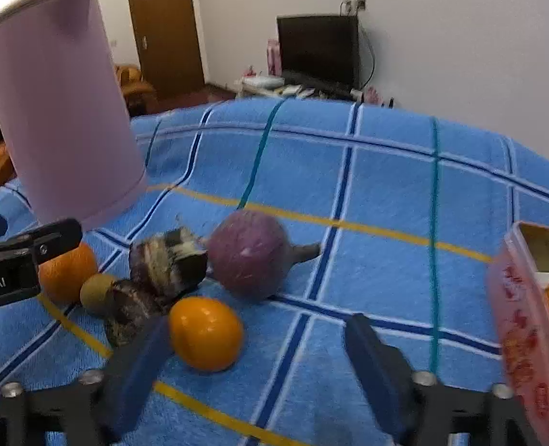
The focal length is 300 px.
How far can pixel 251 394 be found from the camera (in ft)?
0.409

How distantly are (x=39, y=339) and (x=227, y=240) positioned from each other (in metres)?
0.149

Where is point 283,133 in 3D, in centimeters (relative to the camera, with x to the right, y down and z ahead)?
(0.9, -8.2, 26.5)

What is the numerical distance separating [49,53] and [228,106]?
7.68 inches

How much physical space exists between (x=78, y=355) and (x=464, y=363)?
0.227 meters

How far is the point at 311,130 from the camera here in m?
0.261

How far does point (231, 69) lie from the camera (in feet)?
10.434

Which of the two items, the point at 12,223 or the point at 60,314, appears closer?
the point at 60,314

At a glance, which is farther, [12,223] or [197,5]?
[197,5]

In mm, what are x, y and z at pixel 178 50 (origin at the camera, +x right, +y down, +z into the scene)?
(-1326, -2506, 3572)

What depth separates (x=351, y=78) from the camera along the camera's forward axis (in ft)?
4.848

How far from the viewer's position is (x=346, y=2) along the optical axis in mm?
1336

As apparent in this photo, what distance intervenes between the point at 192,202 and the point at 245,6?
9.751 ft

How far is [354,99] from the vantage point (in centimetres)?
142.9

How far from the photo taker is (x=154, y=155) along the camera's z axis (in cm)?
32.3

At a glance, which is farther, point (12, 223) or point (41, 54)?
point (12, 223)

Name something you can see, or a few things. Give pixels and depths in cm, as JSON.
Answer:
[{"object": "TV", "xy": [318, 49], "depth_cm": 158.4}, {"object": "wooden door", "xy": [164, 26], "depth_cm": 327.7}]

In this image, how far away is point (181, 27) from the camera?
3.393 m
